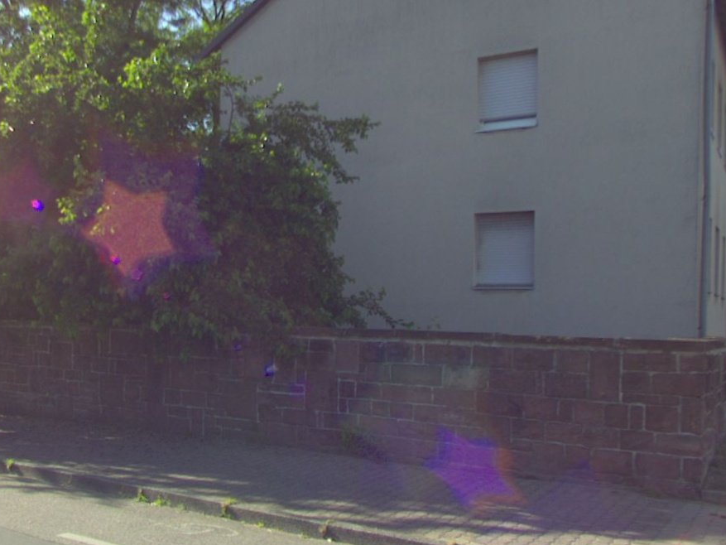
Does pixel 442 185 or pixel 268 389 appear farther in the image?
pixel 442 185

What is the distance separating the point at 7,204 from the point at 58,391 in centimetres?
278

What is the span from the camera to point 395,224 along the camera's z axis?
53.8 ft

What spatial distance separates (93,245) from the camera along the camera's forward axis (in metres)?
9.84

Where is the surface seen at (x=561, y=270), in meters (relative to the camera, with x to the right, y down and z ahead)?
(3.29, -0.01, 15.12)

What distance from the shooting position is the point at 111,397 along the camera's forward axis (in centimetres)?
1105

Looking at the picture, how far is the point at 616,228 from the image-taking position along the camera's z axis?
1483 cm

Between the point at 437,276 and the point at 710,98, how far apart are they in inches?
199

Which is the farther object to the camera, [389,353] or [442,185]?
[442,185]

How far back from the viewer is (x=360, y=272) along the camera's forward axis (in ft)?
54.5

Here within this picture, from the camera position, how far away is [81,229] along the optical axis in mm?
9926

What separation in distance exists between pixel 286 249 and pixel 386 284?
4.26 m

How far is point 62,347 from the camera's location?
11560 mm

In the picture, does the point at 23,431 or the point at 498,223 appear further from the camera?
the point at 498,223

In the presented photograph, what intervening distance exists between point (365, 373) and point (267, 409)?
136cm

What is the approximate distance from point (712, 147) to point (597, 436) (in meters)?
8.16

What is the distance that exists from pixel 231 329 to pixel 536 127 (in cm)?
769

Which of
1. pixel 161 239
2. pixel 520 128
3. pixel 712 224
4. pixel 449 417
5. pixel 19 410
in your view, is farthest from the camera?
pixel 520 128

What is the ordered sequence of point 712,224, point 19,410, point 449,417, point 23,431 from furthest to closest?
point 712,224
point 19,410
point 23,431
point 449,417

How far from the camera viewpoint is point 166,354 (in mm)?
10542

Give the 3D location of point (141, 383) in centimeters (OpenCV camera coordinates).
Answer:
(-296, 146, 1077)

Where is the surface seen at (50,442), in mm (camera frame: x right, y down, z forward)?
(-3925, 2096, 9894)

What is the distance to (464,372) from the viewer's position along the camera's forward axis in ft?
28.2
